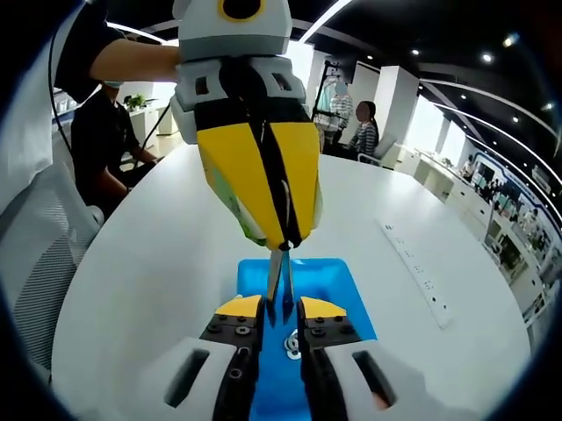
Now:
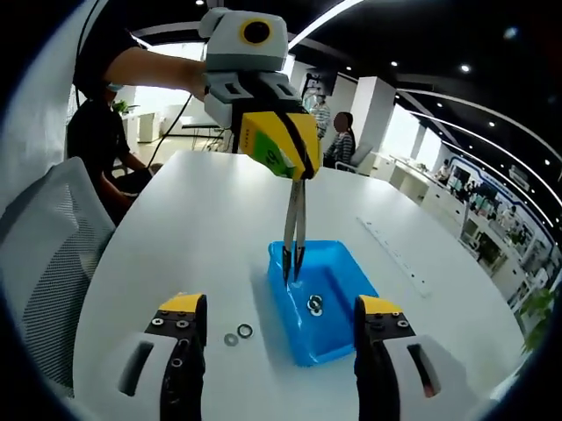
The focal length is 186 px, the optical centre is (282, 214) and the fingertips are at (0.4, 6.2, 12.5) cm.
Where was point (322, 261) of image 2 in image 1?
[318, 283]
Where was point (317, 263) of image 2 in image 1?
[311, 286]
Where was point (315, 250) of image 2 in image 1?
[311, 271]
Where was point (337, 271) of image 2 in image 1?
[334, 293]
